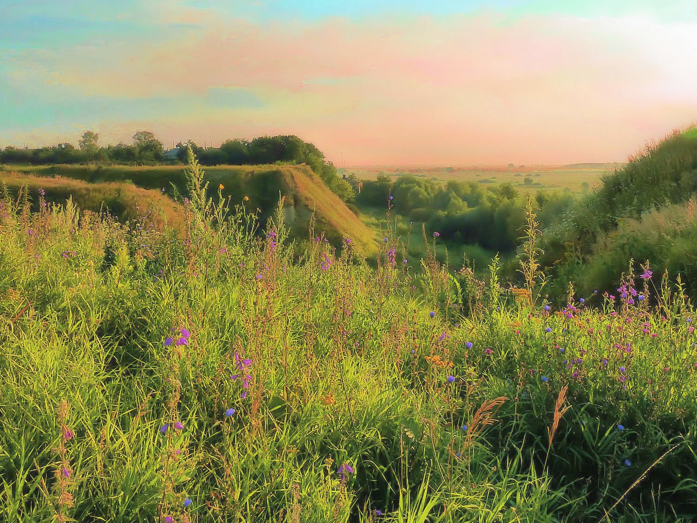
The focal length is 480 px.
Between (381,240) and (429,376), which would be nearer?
(429,376)

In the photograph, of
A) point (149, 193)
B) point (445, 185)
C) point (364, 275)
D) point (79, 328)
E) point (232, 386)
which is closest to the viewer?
point (232, 386)

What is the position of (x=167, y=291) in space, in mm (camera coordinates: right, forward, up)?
(-1569, 4219, -263)

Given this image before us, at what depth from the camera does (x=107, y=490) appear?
2350 mm

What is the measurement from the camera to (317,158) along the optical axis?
2402 inches

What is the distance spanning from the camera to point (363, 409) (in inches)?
119

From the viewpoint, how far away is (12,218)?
6.35 meters

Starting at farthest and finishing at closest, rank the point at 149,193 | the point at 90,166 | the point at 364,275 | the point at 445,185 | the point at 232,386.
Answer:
the point at 445,185 > the point at 90,166 > the point at 149,193 > the point at 364,275 > the point at 232,386

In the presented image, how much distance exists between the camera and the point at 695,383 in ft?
10.7

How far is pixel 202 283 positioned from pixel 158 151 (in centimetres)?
5261

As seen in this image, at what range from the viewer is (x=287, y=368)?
314 centimetres

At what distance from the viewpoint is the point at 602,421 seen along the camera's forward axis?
3199 millimetres

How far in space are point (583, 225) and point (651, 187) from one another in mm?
2459

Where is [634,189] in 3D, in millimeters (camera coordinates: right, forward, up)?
(9521, 15393, 2406)

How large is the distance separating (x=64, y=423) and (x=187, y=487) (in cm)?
98

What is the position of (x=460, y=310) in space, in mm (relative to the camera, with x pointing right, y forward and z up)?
(1669, 6980, -732)

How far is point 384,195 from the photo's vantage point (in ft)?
211

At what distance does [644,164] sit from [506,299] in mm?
13617

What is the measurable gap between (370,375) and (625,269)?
707cm

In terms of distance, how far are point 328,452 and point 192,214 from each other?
2.81 meters

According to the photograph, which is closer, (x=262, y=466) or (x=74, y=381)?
(x=262, y=466)

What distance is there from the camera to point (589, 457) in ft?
9.84

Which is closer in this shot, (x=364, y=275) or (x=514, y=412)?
(x=514, y=412)
